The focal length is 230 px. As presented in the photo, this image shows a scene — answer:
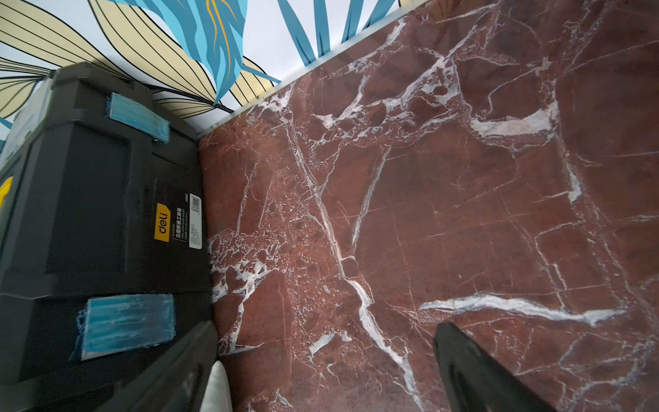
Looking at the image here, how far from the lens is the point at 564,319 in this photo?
0.171 meters

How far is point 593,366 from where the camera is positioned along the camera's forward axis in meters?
0.160

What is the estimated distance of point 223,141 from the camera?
1.335 feet

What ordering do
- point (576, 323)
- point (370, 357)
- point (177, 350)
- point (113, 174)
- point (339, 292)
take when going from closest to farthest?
1. point (177, 350)
2. point (576, 323)
3. point (370, 357)
4. point (339, 292)
5. point (113, 174)

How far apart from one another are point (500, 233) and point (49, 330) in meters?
0.379

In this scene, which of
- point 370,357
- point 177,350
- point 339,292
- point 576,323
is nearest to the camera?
point 177,350

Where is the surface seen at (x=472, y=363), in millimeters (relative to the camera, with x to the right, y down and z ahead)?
(47, 48, 73)

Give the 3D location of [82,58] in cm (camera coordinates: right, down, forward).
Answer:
(-34.1, -18.9, 32.6)

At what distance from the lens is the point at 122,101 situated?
315mm

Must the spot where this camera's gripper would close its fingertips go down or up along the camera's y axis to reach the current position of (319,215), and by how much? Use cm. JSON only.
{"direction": "up", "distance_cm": 3.6}

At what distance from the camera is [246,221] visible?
33.5 centimetres

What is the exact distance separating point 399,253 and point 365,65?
0.234 m

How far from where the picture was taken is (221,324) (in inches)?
12.11

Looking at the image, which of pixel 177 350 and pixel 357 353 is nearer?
pixel 177 350

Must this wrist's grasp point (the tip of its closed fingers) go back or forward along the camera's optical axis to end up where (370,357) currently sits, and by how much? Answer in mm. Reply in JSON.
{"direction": "forward", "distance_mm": 125}

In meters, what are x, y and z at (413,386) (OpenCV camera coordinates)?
(0.078, 0.149, 0.200)

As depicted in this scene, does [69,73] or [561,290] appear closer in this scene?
[561,290]

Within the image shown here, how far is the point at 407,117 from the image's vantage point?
26.6 centimetres

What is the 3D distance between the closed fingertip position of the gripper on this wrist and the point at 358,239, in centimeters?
16.5

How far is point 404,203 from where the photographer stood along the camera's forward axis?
24.4 cm

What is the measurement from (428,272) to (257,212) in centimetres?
22.9

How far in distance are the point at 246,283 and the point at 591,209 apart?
1.147 ft

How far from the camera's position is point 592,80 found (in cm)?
20.0

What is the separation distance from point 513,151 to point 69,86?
1.640ft

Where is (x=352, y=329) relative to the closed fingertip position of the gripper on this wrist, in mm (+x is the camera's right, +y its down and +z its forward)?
(29, 69, 139)

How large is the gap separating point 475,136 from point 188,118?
0.472 m

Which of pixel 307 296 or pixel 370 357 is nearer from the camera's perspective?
pixel 370 357
